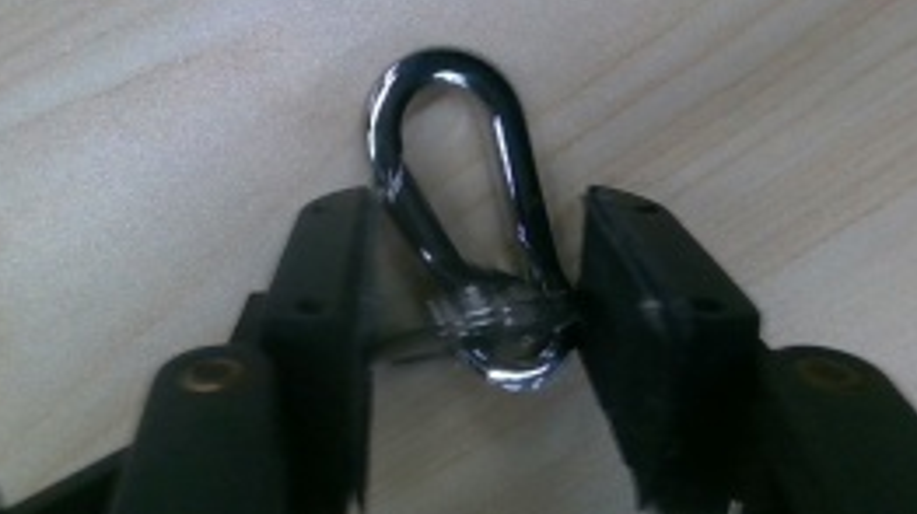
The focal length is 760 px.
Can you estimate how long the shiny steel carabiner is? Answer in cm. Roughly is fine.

Around 5 cm, longest side.

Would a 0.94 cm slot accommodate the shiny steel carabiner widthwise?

No

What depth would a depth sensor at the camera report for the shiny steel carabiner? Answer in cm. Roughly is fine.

10 cm from the camera.

